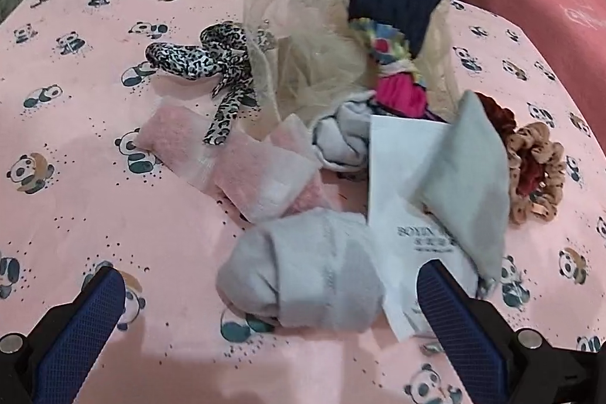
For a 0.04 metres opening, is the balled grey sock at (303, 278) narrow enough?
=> no
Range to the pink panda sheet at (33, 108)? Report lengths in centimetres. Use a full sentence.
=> The distance from the camera to the pink panda sheet at (33, 108) is 22.6 centimetres.
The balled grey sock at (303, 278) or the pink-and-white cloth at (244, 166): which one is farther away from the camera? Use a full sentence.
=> Of the two, the balled grey sock at (303, 278) and the pink-and-white cloth at (244, 166), the farther is the pink-and-white cloth.
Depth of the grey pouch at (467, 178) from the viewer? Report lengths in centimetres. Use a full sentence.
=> The distance between the lens and the grey pouch at (467, 178) is 15.6 centimetres.
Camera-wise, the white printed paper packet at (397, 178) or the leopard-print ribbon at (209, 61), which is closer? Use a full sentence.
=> Between the white printed paper packet at (397, 178) and the leopard-print ribbon at (209, 61), the lens is nearest to the white printed paper packet.
